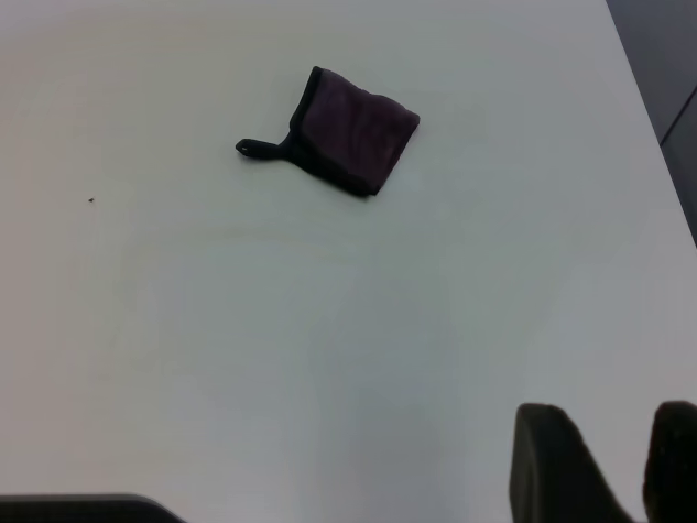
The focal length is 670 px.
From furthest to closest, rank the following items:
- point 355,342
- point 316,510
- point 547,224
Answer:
point 547,224 → point 355,342 → point 316,510

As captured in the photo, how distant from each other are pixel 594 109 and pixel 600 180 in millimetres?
91

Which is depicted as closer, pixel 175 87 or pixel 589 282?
pixel 589 282

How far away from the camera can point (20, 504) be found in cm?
43.6

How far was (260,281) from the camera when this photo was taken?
540mm

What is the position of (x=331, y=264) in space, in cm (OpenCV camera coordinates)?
(-1.4, 0.3, 55.3)

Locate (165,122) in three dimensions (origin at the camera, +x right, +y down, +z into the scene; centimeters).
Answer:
(-16.9, -12.9, 62.4)

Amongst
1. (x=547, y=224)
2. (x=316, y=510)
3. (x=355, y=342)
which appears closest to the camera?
(x=316, y=510)

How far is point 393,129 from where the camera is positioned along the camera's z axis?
62.7cm

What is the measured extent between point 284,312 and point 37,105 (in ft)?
1.036

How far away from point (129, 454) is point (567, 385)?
0.322 m

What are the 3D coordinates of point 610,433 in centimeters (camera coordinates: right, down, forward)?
(19.1, 12.5, 49.3)

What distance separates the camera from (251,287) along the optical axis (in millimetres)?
536

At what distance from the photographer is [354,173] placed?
591mm

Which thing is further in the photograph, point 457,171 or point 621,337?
point 457,171

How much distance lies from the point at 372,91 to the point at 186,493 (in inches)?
16.15

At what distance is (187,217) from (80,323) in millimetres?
123

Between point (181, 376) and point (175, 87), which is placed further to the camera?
point (175, 87)

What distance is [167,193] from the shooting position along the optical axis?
58.0cm

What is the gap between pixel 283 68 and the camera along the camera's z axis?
0.672 metres

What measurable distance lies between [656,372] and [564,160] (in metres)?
0.215

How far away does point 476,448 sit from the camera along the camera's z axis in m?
0.479

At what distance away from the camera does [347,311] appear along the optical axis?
1.742ft
